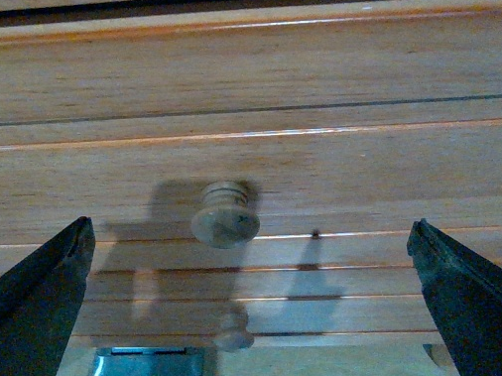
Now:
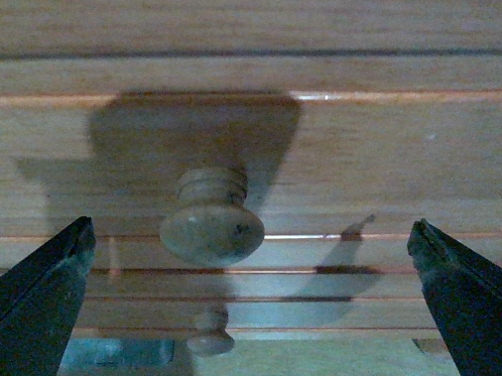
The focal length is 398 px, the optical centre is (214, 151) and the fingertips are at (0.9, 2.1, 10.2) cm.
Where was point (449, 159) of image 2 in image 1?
[381, 169]
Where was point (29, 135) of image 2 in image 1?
[109, 164]
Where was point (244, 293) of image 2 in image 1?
[262, 290]
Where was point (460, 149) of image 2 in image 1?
[386, 163]
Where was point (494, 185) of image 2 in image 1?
[420, 188]
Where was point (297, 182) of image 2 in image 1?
[282, 190]
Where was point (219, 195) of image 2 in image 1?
[228, 199]
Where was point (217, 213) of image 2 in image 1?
[227, 209]
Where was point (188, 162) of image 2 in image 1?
[208, 179]
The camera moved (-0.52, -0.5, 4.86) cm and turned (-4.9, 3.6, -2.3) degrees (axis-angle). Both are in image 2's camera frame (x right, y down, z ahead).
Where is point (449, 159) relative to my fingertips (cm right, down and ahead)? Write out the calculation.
In image 1: (381, 169)
Lens distortion: small
Corrected for the turn = (381, 169) rotated by (4.9, -3.6, 2.3) degrees = (352, 141)
Disparity in x = 352 - 449 = -97 px
Pixels from centre = 352 - 214 = 138 px
Depth = (focal length × move right - pixels from centre × move ahead) / disparity = (398 × (-0.52) - 138 × 4.86) / (-97) = (-206.96 - 670.68) / (-97) = -877.64 / (-97) = 9.0 cm
Right of the camera = (x - centre x) × depth / focal length = (449 - 214) × 9.0 / 398 = 5.3 cm
Down from the camera = (y - centre y) × depth / focal length = (159 - 151) × 9.0 / 398 = 0.2 cm
Offset = (right, down, depth) - fingertips = (5.3, 0.2, 9.0) - (0.9, 2.1, 10.2) = (4.4, -1.9, -1.2) cm
If I closed now, would that point be between the fingertips? no
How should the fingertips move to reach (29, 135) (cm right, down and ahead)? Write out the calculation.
In image 1: (109, 164)
Lens distortion: small
Corrected for the turn = (109, 164) rotated by (4.9, -3.6, 2.3) degrees = (82, 125)
Disparity in x = 82 - 29 = 53 px
Pixels from centre = 82 - 214 = -132 px
Depth = (focal length × move right - pixels from centre × move ahead) / disparity = (398 × (-0.52) - (-132) × 4.86) / 53 = (-206.96 - (-641.52)) / 53 = 434.56 / 53 = 8.2 cm
Right of the camera = (x - centre x) × depth / focal length = (29 - 214) × 8.2 / 398 = -3.8 cm
Down from the camera = (y - centre y) × depth / focal length = (135 - 151) × 8.2 / 398 = -0.3 cm
Offset = (right, down, depth) - fingertips = (-3.8, -0.3, 8.2) - (0.9, 2.1, 10.2) = (-4.7, -2.4, -2.0) cm
If I closed now, would that point be between the fingertips? no
